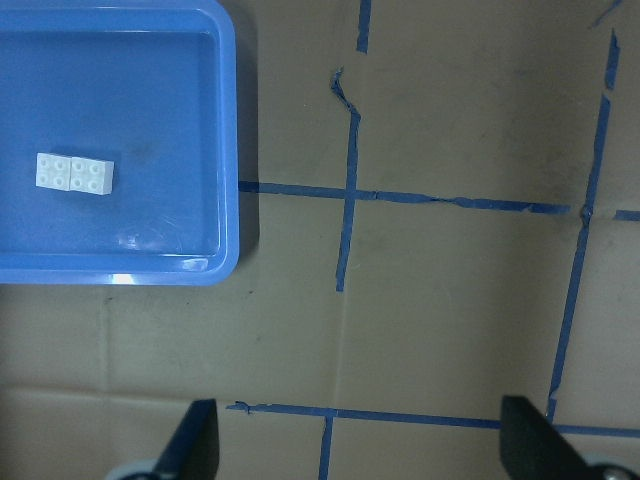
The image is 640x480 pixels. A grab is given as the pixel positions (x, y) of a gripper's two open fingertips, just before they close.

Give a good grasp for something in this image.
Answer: [[78, 200], [79, 145]]

